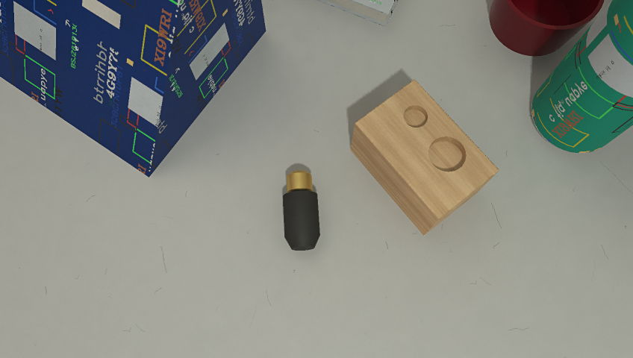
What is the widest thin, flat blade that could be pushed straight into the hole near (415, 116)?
1.3 cm
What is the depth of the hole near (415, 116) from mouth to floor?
0.5 cm
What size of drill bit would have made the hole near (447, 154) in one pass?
2.0 cm
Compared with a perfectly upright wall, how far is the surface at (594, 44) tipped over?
0 deg
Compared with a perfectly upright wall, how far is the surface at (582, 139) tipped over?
0 deg
